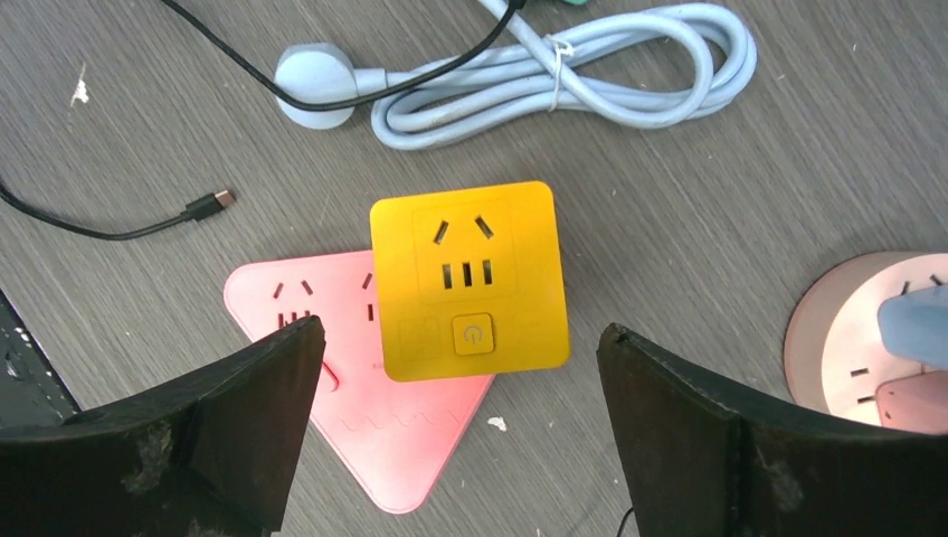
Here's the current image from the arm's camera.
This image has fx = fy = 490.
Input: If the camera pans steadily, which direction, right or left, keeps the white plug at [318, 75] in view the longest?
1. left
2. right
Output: 1. left
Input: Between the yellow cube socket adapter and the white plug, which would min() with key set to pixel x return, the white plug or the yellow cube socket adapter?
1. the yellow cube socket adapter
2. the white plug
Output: 2. the white plug
